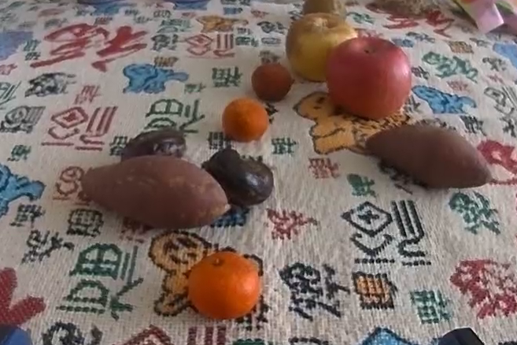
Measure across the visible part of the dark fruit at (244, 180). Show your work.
Actual size: about 3.8 cm
Edge pixels: (221, 150), (262, 202)
Size in the image = sqrt((262 - 221)^2 + (202 - 150)^2) = 66 px
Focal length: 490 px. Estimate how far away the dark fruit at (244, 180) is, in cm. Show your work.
Depth = focal length * actual size / size in the image = 490 * 3.8 / 66 = 28.2 cm
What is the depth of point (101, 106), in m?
0.38
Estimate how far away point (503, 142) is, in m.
0.35
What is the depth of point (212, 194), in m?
0.25
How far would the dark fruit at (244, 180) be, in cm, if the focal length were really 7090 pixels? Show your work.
Depth = focal length * actual size / size in the image = 7090 * 3.8 / 66 = 408.2 cm
